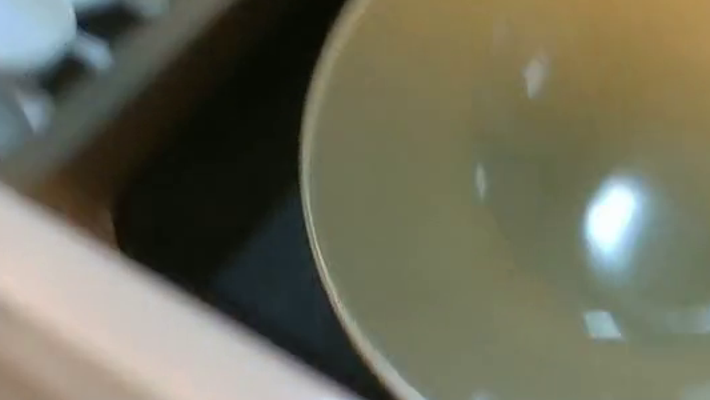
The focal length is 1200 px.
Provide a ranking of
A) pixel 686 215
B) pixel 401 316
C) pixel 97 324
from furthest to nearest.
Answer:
pixel 686 215, pixel 401 316, pixel 97 324

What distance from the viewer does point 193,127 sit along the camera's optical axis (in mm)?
446

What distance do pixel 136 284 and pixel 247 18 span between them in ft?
0.537

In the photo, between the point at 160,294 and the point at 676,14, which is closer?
the point at 160,294

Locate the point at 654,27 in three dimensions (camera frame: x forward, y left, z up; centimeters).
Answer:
(40.6, -10.3, 5.9)

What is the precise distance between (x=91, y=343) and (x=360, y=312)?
8.2 centimetres

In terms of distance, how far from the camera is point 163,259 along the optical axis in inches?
16.79

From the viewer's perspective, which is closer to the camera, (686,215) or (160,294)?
(160,294)

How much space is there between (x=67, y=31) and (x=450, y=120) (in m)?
0.142

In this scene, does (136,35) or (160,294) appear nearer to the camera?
(160,294)

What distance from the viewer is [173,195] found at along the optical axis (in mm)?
436

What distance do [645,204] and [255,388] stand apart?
19.6 cm

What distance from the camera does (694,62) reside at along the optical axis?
0.408 m

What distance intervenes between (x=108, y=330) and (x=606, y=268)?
18.9 centimetres

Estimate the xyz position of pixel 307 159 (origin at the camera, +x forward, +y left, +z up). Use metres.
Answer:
(0.348, 0.013, 0.012)

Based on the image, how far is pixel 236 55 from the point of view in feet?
1.439

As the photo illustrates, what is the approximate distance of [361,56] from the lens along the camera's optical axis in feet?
1.204

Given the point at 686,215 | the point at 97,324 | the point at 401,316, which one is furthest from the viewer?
the point at 686,215

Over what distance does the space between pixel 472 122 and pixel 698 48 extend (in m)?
0.085

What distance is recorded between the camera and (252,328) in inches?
16.29

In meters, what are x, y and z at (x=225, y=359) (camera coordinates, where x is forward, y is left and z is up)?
(0.258, 0.027, -0.034)

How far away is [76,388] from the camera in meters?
0.338

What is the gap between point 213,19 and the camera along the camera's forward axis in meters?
0.374
